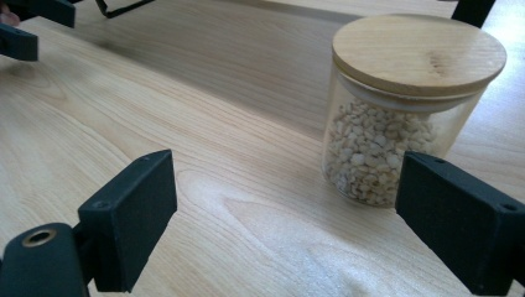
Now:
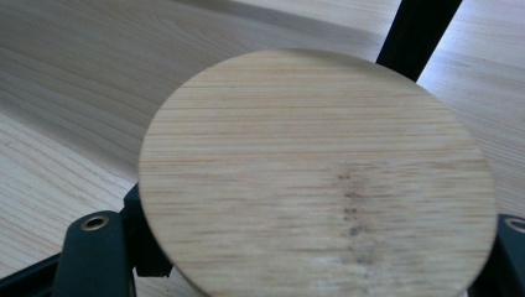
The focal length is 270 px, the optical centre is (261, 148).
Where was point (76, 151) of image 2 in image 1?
[223, 100]
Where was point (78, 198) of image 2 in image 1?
[231, 124]
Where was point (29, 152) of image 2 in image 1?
[194, 100]
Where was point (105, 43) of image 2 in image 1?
[228, 39]
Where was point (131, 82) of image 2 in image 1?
[251, 62]
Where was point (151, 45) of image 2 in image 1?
[261, 40]
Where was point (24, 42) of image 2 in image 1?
[174, 39]
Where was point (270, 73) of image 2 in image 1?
[385, 23]
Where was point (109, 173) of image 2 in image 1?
[248, 113]
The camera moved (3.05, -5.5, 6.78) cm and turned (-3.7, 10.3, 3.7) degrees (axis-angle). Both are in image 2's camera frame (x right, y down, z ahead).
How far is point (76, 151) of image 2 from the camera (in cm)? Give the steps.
In image 1: (223, 100)
Lens distortion: small
With the camera's turn undone = (223, 100) rotated by (3.7, -10.3, -3.7) degrees = (167, 84)
Disparity in x = 167 − 76 = 91 px
Pixels from centre = 167 − 261 = -94 px
Depth = (focal length × move right − pixels from centre × move ahead) / disparity = (270 × 3.05 − (-94) × 6.78) / 91 = (823.5 − (-637.32)) / 91 = 1460.82 / 91 = 16.1 cm
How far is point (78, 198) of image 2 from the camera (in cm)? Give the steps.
In image 1: (231, 124)
Lens distortion: small
With the camera's turn undone = (231, 124) rotated by (3.7, -10.3, -3.7) degrees = (178, 109)
Disparity in x = 178 − 78 = 100 px
Pixels from centre = 178 − 261 = -83 px
Depth = (focal length × move right − pixels from centre × move ahead) / disparity = (270 × 3.05 − (-83) × 6.78) / 100 = (823.5 − (-562.74)) / 100 = 1386.24 / 100 = 13.9 cm
